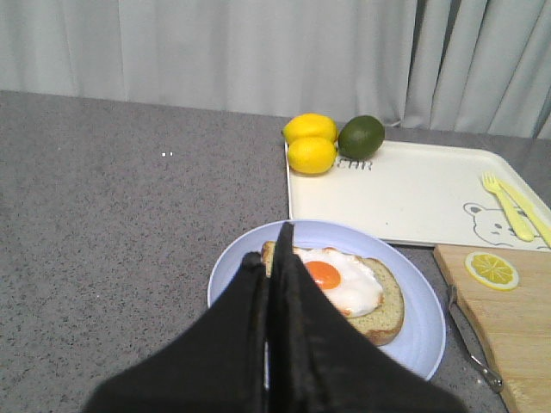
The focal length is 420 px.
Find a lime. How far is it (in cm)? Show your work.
Pixel: (362, 135)
Opposite edges: (343, 155), (378, 120)
Apparent span = √((378 - 343)² + (155 - 120)²) = 49 px
Actual span ≈ 7.7 cm
Distance = focal length · actual span / apparent span = 420 · 7.7 / 49 = 66.0 cm
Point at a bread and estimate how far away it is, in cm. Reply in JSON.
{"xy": [380, 326], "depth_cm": 39.2}
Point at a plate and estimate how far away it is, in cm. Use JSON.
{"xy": [417, 346], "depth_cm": 39.4}
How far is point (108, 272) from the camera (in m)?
0.44
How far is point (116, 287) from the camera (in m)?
0.43
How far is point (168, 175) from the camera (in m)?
0.60
